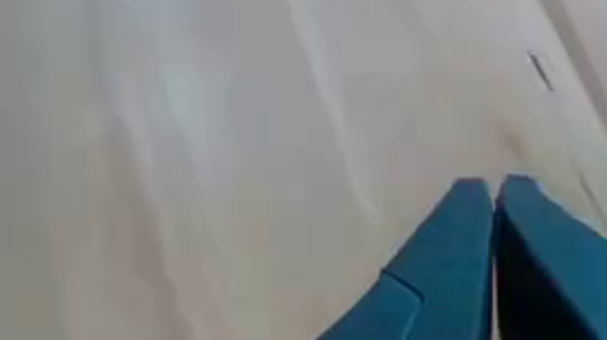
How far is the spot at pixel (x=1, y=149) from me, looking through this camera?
approx. 25.7 centimetres
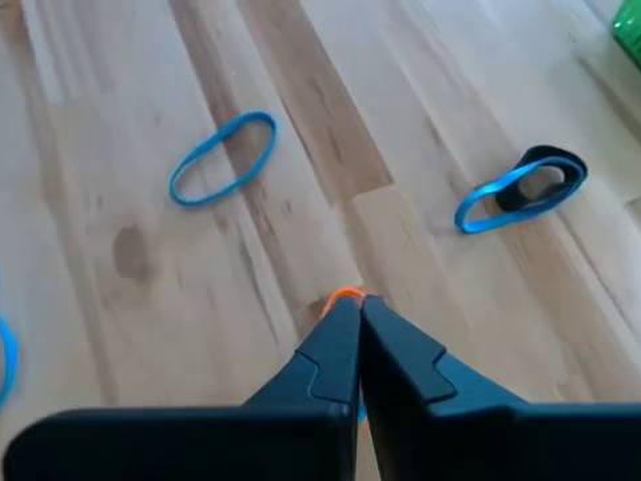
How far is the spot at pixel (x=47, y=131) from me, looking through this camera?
approx. 24.4 centimetres
